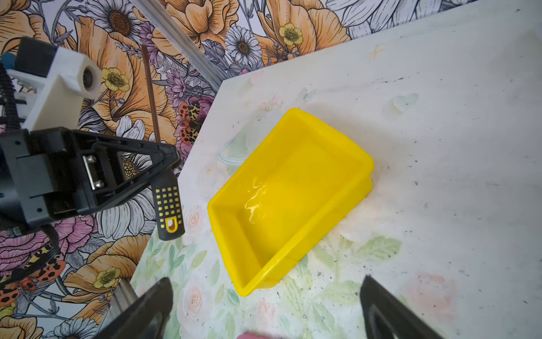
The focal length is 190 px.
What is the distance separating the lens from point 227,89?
2.217 feet

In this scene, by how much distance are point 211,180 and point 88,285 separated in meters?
0.451

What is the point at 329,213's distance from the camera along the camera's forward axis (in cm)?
23.7

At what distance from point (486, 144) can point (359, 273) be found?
0.214m

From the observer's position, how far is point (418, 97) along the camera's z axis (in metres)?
0.296

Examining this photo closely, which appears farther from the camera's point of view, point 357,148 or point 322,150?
point 322,150

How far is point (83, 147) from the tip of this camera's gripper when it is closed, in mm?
188

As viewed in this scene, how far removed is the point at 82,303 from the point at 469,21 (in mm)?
1037

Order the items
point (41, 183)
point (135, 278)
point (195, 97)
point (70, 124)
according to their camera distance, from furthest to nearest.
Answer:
1. point (195, 97)
2. point (135, 278)
3. point (70, 124)
4. point (41, 183)

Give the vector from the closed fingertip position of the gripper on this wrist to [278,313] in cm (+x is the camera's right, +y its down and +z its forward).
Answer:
(1.8, 14.6, 19.5)

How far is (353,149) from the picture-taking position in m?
0.242

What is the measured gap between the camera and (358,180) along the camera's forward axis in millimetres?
228

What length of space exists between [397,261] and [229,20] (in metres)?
0.637

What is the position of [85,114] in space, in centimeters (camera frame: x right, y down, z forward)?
(-47.8, -15.2, 50.0)

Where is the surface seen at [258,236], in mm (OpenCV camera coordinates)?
(-15, 107, 360)

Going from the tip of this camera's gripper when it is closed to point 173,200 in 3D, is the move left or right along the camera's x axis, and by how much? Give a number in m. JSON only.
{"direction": "left", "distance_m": 0.096}

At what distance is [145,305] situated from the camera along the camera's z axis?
0.075 m

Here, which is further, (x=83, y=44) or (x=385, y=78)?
(x=83, y=44)

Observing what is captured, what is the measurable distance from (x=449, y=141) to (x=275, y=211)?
0.272 metres

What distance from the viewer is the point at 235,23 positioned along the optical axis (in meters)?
0.530

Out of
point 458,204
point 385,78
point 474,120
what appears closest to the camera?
point 458,204

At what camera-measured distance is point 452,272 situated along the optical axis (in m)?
0.206

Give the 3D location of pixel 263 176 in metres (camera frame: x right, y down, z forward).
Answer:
(-0.006, 0.002, 0.393)

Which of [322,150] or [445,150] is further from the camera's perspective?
[322,150]

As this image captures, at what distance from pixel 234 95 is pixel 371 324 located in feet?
2.130

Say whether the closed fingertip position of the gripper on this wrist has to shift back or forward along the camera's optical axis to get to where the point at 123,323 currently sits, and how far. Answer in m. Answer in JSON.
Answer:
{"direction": "back", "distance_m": 0.029}

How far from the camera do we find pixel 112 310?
0.560m
